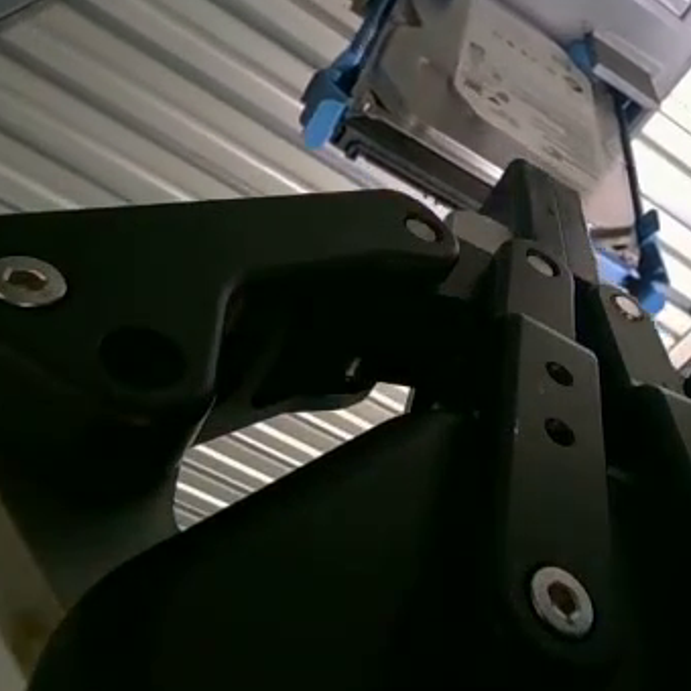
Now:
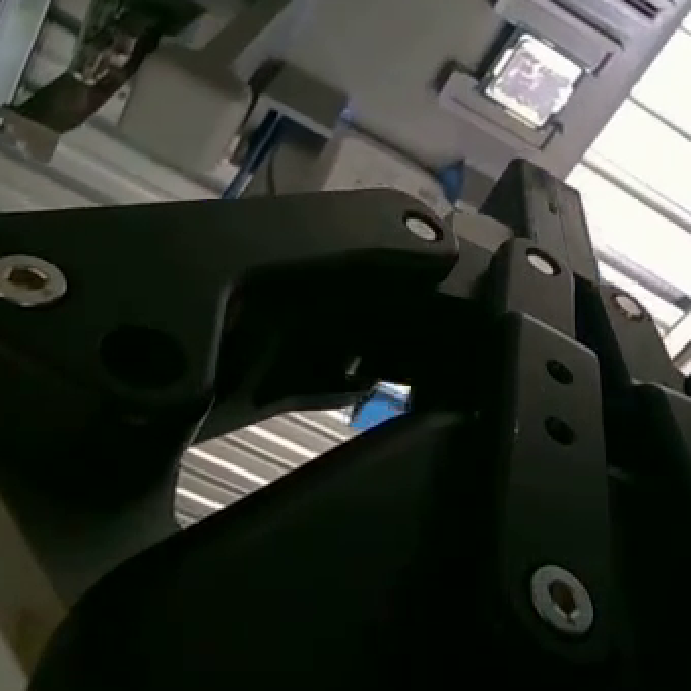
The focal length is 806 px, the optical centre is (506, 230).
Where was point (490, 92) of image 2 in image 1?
out of view
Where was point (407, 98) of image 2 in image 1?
out of view
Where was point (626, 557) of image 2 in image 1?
on the gripper
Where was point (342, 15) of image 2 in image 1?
out of view
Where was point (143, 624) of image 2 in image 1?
on the gripper
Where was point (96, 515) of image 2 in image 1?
on the gripper
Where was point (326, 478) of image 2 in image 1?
on the gripper
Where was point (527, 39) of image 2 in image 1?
out of view
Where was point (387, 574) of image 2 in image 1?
on the gripper
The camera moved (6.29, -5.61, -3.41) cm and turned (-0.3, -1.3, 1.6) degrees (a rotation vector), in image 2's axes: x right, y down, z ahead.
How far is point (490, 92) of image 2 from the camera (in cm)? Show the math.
Same point in image 1: out of view, so can't triangulate
Depth: about 35.4 cm
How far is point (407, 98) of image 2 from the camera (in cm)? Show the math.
Same point in image 1: out of view, so can't triangulate
Depth: about 36.6 cm
